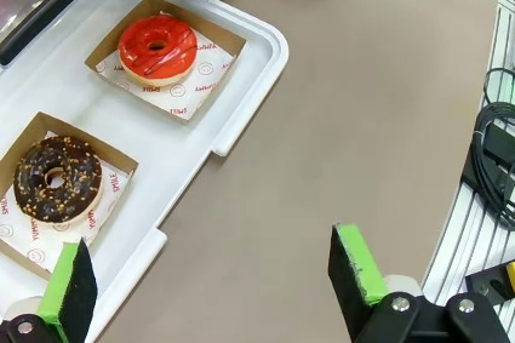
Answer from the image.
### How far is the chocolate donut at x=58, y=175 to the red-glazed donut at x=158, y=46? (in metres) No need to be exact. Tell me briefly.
They're about 0.19 m apart.

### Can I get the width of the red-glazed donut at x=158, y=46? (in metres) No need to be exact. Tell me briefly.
Just about 0.09 m.

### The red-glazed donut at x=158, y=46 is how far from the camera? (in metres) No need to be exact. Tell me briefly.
It's roughly 0.50 m from the lens.

